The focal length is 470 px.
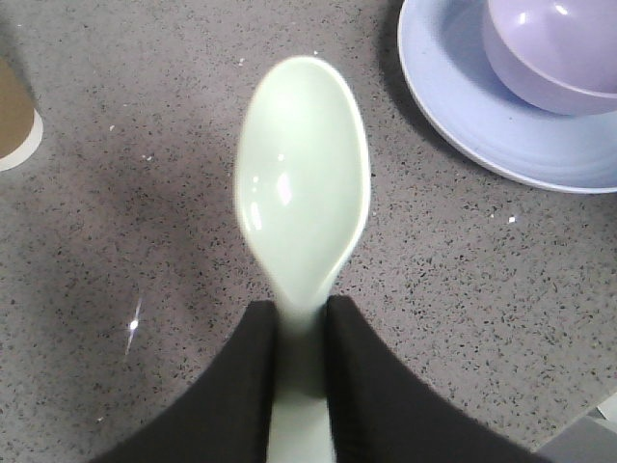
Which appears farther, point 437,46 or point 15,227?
point 437,46

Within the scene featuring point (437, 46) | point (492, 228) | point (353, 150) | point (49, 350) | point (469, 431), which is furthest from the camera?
point (437, 46)

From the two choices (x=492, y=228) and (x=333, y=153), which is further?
(x=492, y=228)

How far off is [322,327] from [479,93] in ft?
0.94

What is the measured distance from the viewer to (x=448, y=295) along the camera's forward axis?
294mm

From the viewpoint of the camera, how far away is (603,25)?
35.3cm

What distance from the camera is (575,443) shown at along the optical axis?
0.873 ft

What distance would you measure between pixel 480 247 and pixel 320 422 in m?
0.22

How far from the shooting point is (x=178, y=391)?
0.27 meters

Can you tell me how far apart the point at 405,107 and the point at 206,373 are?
29.9cm

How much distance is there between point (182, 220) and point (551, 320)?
238 mm

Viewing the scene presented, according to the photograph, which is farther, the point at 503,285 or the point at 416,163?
the point at 416,163

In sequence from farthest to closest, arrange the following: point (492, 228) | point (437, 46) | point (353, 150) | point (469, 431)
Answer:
point (437, 46) > point (492, 228) > point (353, 150) > point (469, 431)

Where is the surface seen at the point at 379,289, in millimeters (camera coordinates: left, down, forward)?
(-53, 48, 296)

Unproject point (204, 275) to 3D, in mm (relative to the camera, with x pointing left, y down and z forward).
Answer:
(57, 39, 300)

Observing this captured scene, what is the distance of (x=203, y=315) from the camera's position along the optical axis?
290 mm

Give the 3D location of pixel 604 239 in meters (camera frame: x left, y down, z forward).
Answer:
(-0.199, 0.017, 0.306)

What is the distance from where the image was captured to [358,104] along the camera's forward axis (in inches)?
13.64

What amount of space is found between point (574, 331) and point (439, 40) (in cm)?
22.1

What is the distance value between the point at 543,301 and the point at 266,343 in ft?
0.84

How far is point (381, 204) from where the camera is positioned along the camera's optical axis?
0.32 metres

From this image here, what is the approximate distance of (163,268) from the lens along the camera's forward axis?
30.2cm

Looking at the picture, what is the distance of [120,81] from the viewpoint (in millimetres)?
358
